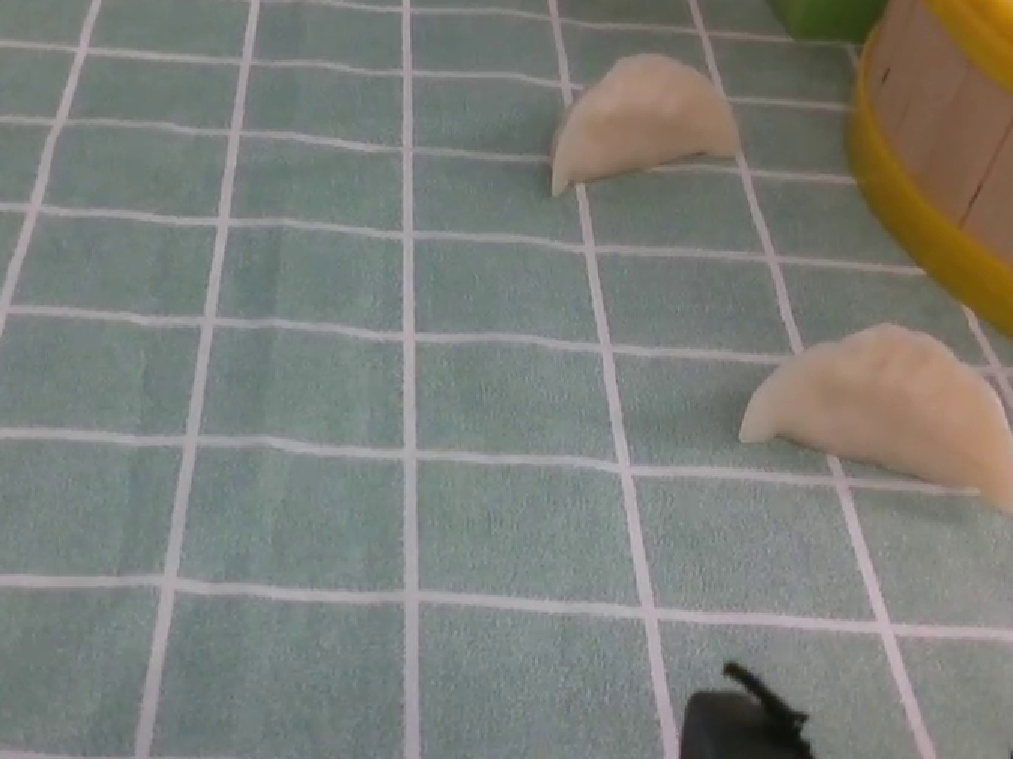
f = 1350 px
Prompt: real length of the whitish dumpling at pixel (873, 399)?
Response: Maybe 2 inches.

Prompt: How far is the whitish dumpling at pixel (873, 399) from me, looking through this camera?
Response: Approximately 12 inches.

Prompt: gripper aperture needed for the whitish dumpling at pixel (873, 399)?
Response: My estimate is 1 inch.

